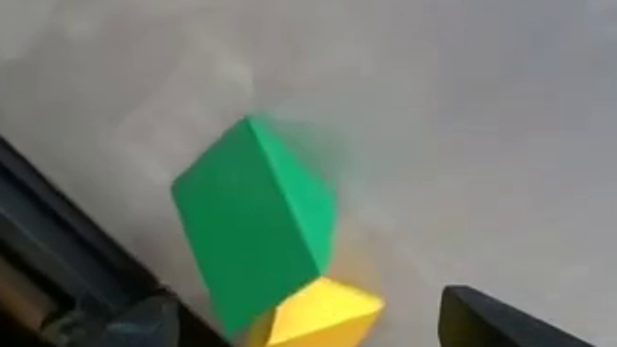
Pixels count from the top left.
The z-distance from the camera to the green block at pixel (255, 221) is fourteen centimetres.
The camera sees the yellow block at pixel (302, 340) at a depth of fifteen centimetres.
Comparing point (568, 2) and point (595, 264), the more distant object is point (595, 264).
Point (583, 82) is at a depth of thirteen centimetres.
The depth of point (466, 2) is twelve centimetres.
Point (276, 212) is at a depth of thirteen centimetres.
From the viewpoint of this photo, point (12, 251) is fourteen centimetres away.
